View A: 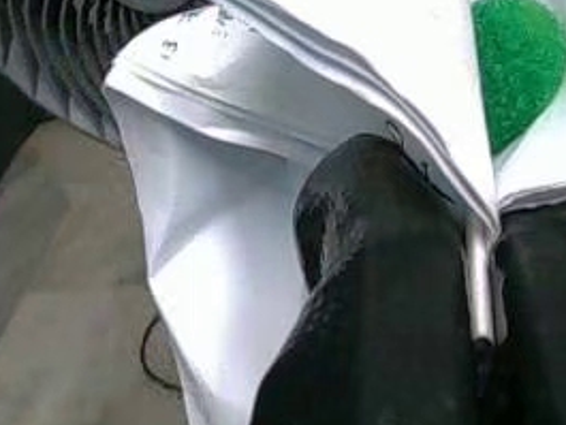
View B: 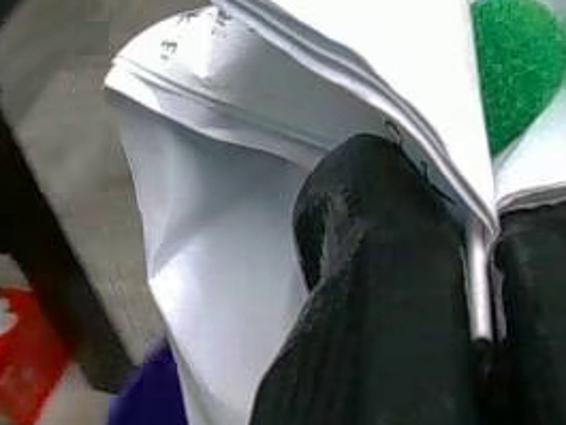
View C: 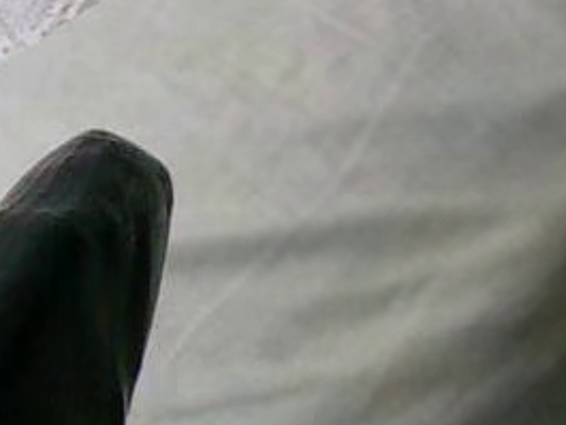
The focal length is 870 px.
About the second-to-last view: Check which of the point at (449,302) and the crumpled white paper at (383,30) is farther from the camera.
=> The crumpled white paper at (383,30)
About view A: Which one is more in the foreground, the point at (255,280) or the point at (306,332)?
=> The point at (306,332)
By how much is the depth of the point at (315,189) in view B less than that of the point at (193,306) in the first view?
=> 3.5 centimetres
